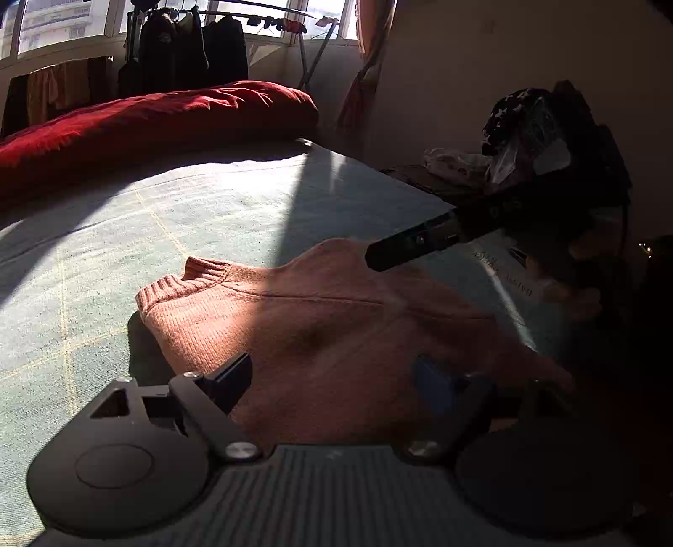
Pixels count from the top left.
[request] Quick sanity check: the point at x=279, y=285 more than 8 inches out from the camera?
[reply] yes
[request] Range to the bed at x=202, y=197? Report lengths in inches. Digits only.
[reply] 19
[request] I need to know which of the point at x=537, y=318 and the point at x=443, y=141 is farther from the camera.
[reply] point at x=443, y=141
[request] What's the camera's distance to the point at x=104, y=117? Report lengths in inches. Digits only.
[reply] 21
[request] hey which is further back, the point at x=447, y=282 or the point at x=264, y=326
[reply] point at x=447, y=282
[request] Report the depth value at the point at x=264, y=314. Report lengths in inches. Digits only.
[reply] 9
